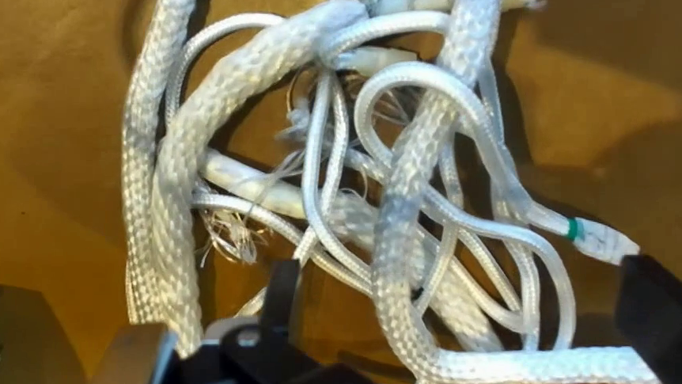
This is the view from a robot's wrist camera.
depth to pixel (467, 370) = 24 cm
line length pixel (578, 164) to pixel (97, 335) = 24 cm
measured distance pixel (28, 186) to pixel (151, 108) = 8 cm
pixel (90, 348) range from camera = 29 cm
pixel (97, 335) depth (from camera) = 29 cm
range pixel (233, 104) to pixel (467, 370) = 15 cm
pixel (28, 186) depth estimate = 27 cm
